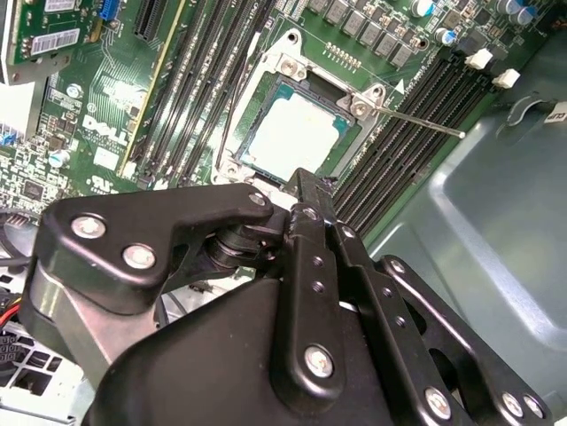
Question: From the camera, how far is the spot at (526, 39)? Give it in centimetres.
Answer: 18.5

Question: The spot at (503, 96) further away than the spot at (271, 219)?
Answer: Yes.

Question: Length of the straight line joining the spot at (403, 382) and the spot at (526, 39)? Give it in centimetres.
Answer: 20.2

